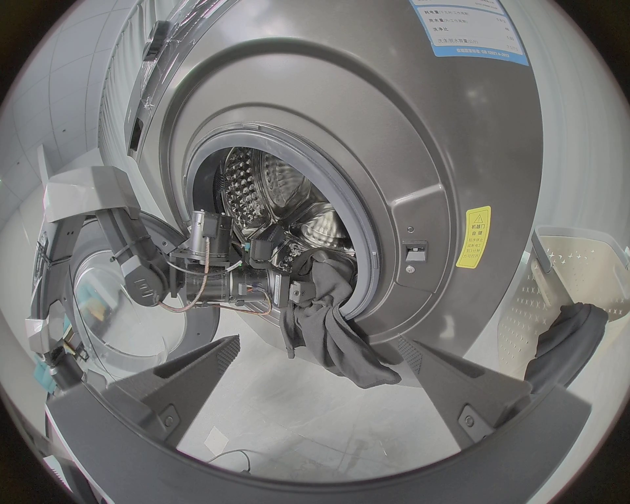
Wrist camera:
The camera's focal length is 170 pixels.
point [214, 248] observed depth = 19.0cm
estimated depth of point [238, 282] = 21.2cm
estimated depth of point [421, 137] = 8.4cm
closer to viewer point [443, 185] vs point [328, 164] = point [443, 185]
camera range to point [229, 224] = 20.0cm
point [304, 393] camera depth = 43.3cm
